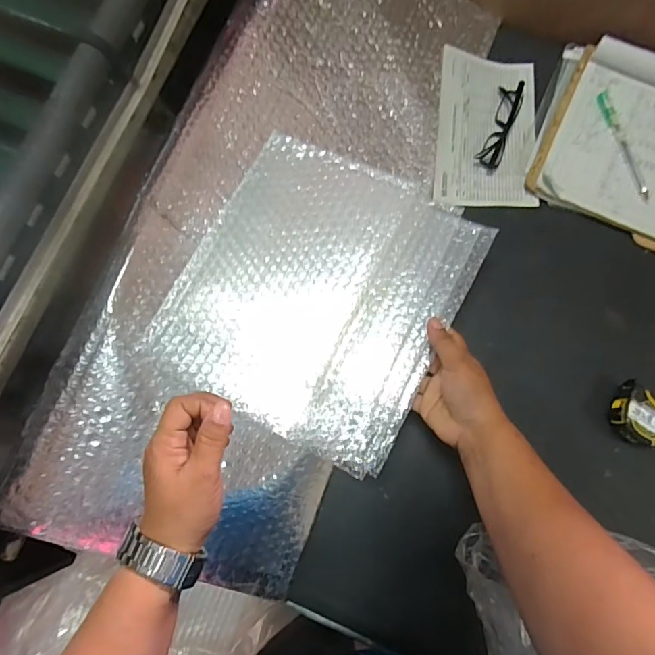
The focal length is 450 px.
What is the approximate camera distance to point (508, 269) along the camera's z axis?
22.81 inches

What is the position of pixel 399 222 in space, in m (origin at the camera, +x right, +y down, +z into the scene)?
(0.076, -0.112, 0.480)

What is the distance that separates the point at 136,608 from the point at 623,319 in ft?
1.857

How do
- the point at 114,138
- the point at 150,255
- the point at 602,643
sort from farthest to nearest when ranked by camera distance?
the point at 150,255
the point at 114,138
the point at 602,643

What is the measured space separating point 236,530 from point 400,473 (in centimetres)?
19.5

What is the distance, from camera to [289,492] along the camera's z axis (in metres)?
0.510

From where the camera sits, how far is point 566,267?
56.1 centimetres

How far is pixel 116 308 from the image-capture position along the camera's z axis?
471 mm

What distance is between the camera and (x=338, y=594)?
0.512 meters

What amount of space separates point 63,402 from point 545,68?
0.734 meters

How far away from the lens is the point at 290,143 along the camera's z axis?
524 mm

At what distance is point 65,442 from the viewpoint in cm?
44.8

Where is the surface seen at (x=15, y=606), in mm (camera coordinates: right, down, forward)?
(-490, 438, 709)

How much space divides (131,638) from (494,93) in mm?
708

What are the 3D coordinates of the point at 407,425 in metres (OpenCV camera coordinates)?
(0.096, 0.117, 0.539)

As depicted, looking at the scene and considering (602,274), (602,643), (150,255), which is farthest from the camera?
(602,274)

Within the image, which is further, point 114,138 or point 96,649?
point 114,138

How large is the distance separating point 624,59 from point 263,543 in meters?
0.766

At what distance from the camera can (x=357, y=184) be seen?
497 mm

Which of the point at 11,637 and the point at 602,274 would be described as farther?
the point at 11,637

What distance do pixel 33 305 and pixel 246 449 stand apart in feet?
0.827

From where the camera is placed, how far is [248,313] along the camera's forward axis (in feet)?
1.575

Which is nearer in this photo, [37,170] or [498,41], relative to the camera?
[37,170]
